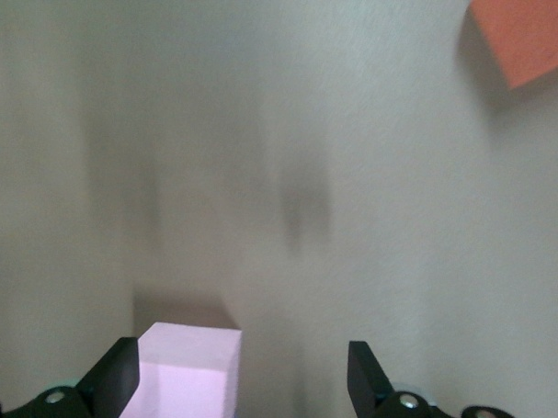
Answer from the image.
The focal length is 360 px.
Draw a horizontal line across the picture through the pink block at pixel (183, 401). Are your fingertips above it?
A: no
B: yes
B
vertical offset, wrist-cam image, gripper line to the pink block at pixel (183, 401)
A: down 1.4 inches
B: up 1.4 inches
A
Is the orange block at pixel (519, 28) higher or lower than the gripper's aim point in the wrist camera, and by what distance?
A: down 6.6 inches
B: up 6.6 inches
B
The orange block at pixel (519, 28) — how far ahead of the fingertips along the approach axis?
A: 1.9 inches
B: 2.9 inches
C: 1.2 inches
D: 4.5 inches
A
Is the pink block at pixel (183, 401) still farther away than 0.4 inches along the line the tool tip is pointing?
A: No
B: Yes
B
